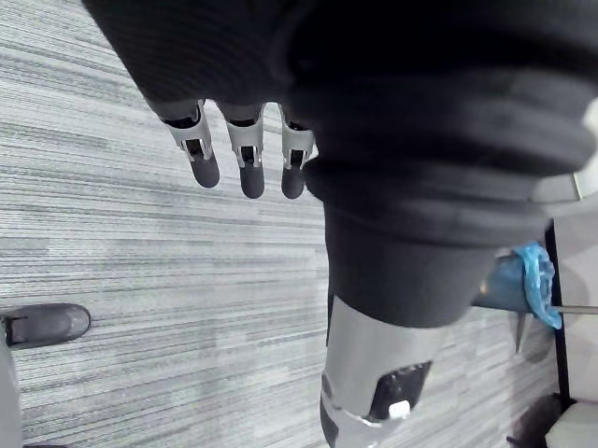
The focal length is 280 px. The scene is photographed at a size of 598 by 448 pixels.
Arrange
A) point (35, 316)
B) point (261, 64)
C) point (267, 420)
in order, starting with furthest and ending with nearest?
point (267, 420)
point (35, 316)
point (261, 64)

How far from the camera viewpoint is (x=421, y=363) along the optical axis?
8.3cm

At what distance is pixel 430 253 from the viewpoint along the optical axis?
6.7cm

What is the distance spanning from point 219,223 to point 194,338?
9.23 inches

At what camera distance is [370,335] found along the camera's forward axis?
0.079 metres

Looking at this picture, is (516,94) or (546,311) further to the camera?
(546,311)

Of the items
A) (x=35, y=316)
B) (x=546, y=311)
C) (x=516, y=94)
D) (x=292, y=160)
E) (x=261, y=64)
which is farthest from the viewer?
(x=546, y=311)

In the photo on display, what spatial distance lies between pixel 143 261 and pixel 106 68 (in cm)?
35.9

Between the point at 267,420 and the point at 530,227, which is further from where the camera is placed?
the point at 267,420

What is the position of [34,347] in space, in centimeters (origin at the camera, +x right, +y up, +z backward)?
(-41.8, -17.6, -42.5)

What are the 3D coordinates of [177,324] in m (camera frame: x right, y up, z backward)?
(-0.247, -0.176, -0.541)

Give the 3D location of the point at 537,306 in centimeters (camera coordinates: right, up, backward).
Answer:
(81.8, -26.0, -98.9)

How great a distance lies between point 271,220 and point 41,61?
487 mm

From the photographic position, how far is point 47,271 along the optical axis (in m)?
0.446

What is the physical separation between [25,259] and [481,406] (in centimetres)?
153.1

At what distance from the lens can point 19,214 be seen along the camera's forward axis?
1.419ft

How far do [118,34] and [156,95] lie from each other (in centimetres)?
2.1

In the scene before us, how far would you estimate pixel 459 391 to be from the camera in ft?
3.521

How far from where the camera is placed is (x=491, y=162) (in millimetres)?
55

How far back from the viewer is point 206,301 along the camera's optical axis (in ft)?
1.870

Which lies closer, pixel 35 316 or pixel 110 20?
pixel 110 20

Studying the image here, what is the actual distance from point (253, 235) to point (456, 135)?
59.8 centimetres

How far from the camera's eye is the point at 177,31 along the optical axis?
0.066 m
